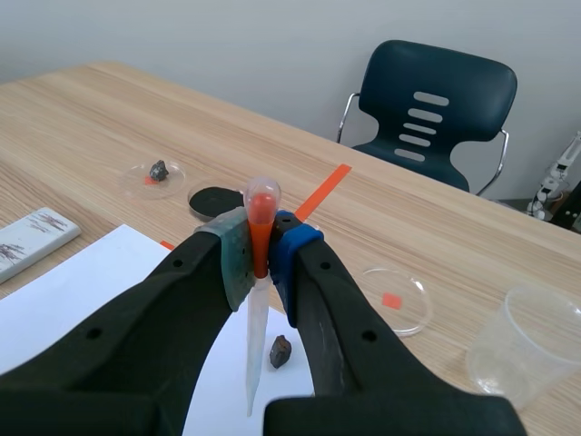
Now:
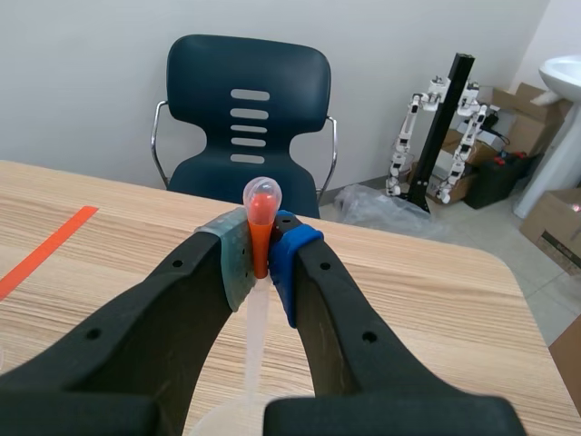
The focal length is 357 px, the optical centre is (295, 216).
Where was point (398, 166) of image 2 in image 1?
[548, 192]
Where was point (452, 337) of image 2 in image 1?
out of view
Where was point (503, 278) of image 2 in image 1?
out of view
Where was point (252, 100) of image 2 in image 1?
[431, 104]
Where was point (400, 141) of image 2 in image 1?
[558, 166]
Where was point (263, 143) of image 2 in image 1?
[428, 144]
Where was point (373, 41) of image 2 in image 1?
[558, 61]
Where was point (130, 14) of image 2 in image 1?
[346, 17]
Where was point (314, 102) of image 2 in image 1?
[492, 114]
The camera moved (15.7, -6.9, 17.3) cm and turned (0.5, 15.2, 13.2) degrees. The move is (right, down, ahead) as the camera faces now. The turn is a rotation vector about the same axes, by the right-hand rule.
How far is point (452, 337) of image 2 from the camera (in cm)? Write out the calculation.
Match in image 1: out of view, so can't triangulate
Estimated depth ≈ 35.0 cm
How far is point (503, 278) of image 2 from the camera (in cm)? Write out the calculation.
Match in image 1: out of view, so can't triangulate
Estimated depth ≈ 42.6 cm
